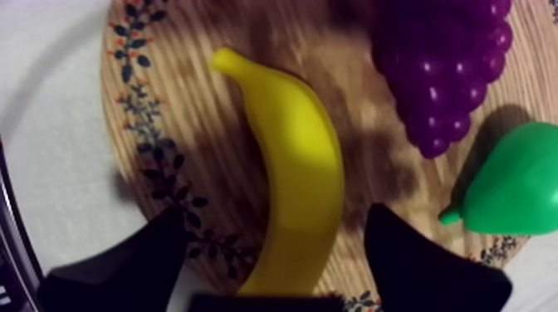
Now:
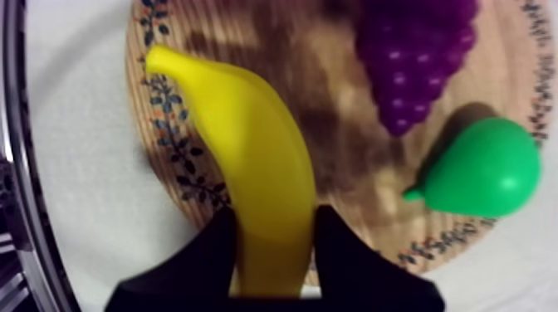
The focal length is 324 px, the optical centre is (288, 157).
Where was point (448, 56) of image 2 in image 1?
[487, 62]
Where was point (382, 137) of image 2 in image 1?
[412, 159]
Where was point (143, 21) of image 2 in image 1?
[118, 53]
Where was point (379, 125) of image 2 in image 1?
[408, 146]
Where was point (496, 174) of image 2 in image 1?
[544, 189]
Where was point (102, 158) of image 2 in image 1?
[95, 214]
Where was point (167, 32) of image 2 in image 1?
[147, 63]
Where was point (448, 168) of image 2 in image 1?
[490, 186]
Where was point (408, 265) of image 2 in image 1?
hidden
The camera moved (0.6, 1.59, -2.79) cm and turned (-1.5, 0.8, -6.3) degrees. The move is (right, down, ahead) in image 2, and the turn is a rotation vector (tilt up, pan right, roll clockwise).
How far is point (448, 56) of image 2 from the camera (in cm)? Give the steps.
Match in image 1: (487, 62)
Lens distortion: too large to triangulate
Estimated depth ≈ 13.9 cm
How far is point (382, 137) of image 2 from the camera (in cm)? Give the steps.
Match in image 1: (412, 159)
Lens distortion: too large to triangulate
Estimated depth ≈ 19.2 cm
